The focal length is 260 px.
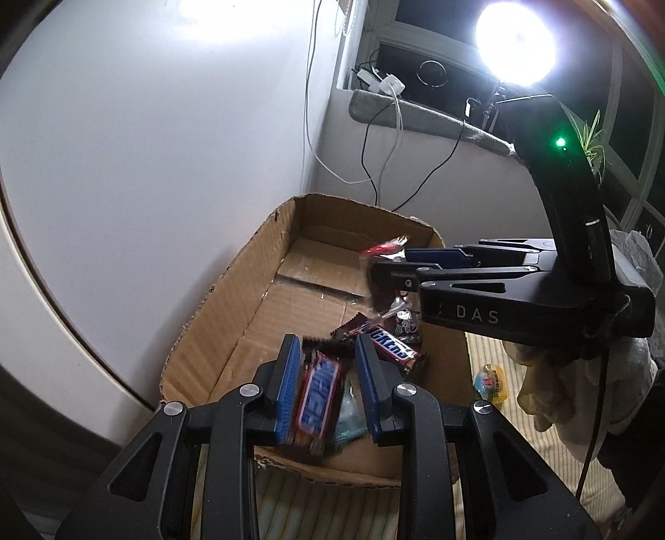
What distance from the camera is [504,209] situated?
0.561 meters

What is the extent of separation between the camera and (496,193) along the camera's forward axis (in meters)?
0.543

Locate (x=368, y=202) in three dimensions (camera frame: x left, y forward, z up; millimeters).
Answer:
(-106, 635, 190)

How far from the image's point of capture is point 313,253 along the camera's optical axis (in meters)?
0.290

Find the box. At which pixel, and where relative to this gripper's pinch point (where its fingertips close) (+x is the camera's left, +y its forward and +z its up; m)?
(233,291), offset (0.068, 0.047, 0.024)

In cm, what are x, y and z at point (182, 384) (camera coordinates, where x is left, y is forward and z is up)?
(8.4, 12.1, -6.3)

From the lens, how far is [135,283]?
0.417 feet

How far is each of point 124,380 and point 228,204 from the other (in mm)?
182

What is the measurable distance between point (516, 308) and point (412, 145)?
22.41 inches

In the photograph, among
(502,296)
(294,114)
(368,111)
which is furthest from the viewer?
(368,111)

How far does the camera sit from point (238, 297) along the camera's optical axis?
0.610ft

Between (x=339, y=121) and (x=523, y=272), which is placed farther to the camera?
(x=339, y=121)

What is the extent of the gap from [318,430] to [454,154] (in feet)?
2.052

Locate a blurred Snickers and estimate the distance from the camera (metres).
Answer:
(318, 401), 0.143 metres

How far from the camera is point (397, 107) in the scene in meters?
0.457

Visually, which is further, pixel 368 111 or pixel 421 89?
pixel 421 89

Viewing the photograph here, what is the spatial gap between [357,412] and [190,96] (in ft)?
0.791

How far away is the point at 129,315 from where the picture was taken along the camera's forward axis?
0.124 metres

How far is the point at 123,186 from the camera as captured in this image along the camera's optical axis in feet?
0.318
